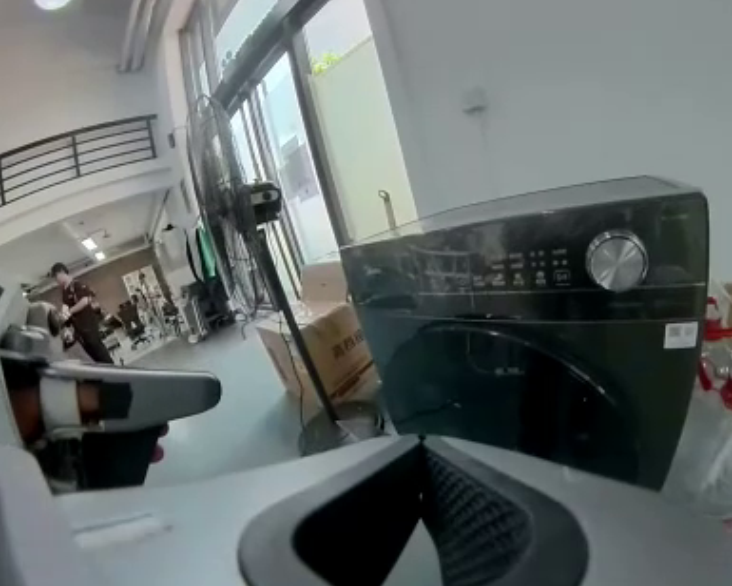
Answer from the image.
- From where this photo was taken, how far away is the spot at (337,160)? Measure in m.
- 1.952 meters or so.
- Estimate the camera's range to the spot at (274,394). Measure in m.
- Estimated at 1.808 meters.
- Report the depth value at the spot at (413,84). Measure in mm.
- That's 1049 millimeters.
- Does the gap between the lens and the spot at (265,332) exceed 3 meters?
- No
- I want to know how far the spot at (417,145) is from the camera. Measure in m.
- Close to 1.146 meters.
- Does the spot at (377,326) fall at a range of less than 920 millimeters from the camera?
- Yes
